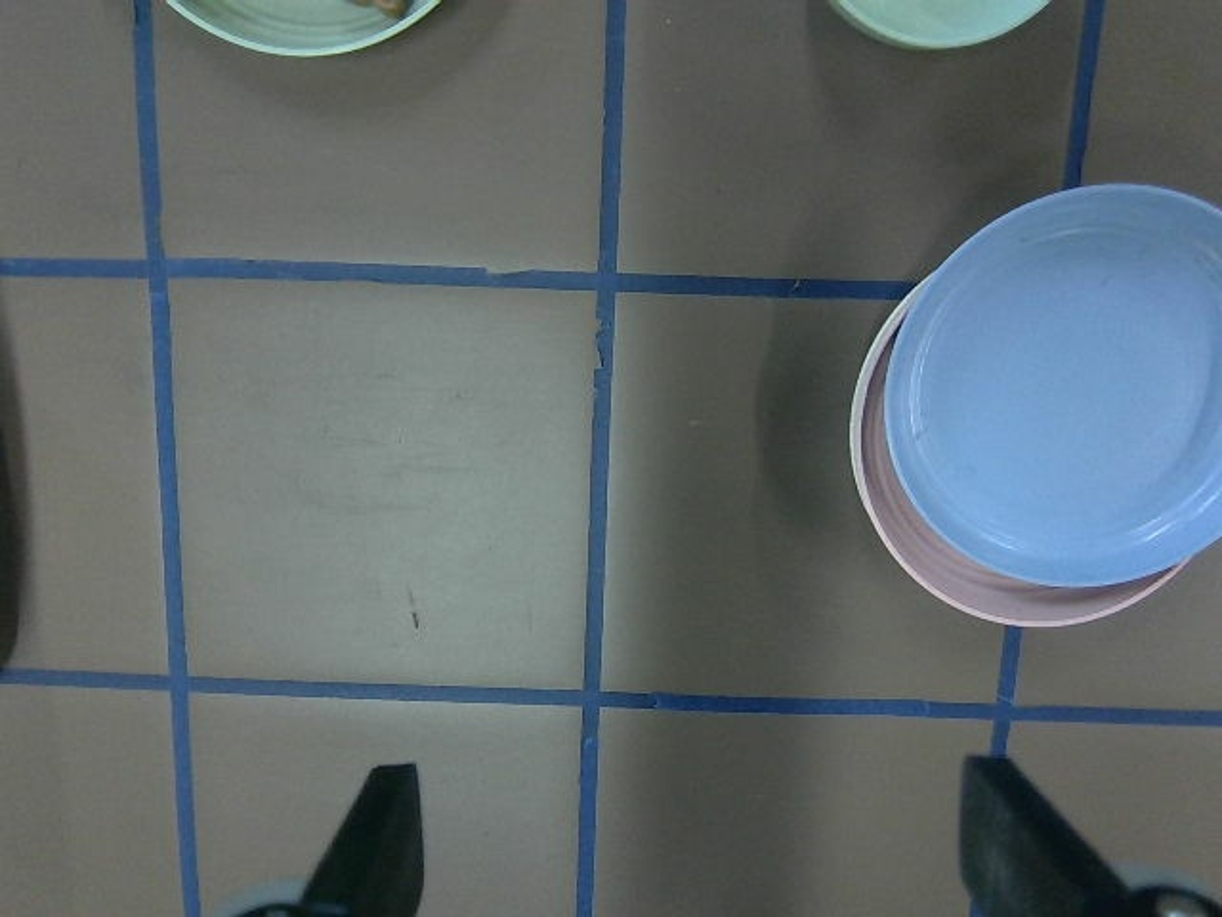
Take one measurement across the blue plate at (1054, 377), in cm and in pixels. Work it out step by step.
Actual size ≈ 19.9 cm
Edges: (1053, 195), (1053, 583)
Size in pixels = 583 − 195 = 388 px
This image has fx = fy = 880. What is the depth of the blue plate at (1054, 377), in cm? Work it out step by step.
Depth = focal length × actual size / size in pixels = 880 × 19.9 / 388 = 45.1 cm
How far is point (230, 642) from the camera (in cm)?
51.9
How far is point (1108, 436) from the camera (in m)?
0.48
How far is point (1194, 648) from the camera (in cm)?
51.6
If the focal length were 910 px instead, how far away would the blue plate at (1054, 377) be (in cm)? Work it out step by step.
Depth = focal length × actual size / size in pixels = 910 × 19.9 / 388 = 46.7 cm
